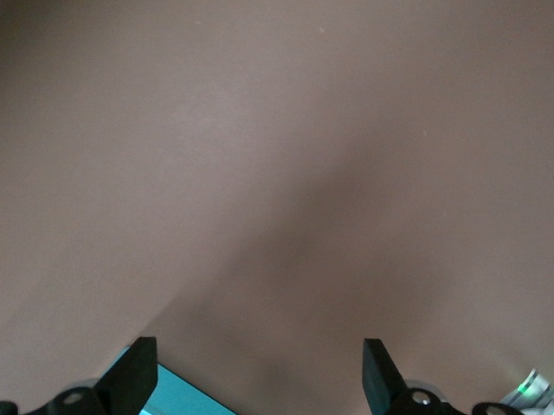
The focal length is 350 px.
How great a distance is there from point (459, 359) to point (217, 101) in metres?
0.534

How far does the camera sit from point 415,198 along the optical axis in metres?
0.498

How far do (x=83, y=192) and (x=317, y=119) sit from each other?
329 millimetres

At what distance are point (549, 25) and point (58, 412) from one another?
0.640m

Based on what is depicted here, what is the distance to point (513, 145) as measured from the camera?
486 millimetres

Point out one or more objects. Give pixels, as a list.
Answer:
- bin (186,409)

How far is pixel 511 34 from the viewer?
18.16 inches

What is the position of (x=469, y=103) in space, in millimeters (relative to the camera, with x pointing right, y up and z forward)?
(266, 143, 474)

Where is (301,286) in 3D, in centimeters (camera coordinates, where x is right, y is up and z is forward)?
(3.7, -11.8, 51.3)

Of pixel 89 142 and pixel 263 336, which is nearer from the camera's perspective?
pixel 89 142

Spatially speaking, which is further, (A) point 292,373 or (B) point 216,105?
(A) point 292,373

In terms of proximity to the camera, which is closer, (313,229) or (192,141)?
(192,141)

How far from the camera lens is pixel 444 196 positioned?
0.497 m

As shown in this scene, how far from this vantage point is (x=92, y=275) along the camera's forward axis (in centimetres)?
48.5

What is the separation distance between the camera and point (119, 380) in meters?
0.119

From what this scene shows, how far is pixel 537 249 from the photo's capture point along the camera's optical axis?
20.27 inches

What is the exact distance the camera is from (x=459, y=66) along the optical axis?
465 millimetres

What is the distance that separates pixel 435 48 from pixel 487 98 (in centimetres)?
10.2
